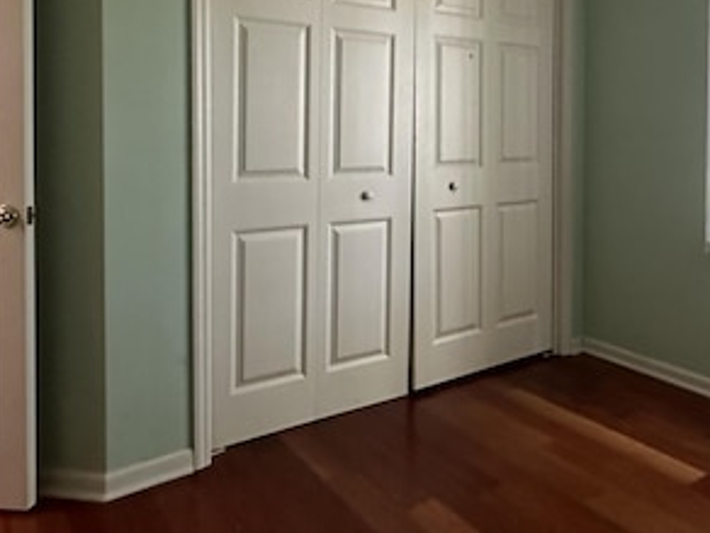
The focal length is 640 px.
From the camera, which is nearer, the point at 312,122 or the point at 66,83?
the point at 66,83

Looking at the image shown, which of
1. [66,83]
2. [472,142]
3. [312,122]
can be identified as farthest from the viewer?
[472,142]

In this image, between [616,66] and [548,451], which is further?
[616,66]

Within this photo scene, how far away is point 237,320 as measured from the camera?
2.50 meters

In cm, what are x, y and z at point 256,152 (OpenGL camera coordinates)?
(-36, 45, -241)

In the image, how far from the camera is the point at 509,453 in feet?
8.16

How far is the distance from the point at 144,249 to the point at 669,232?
2.28 metres

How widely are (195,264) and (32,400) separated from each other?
23.8 inches

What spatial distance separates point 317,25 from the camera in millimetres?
2400

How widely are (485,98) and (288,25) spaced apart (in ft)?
3.47

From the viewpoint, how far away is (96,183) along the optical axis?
2.10 metres

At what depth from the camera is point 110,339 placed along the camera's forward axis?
2210mm

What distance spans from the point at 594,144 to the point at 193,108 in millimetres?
2076

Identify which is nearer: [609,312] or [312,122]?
[312,122]

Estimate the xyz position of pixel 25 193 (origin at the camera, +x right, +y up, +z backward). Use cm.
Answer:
(-98, 25, -204)

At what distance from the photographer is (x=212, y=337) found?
2456mm

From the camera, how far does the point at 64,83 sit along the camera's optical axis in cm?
206

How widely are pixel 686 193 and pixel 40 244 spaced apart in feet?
8.56

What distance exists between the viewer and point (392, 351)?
2.92 metres

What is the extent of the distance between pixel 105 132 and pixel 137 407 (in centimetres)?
90

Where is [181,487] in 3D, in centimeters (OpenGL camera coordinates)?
(-54, -68, -235)

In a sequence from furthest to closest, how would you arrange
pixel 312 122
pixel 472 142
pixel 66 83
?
pixel 472 142 → pixel 312 122 → pixel 66 83

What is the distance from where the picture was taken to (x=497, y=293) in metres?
3.19
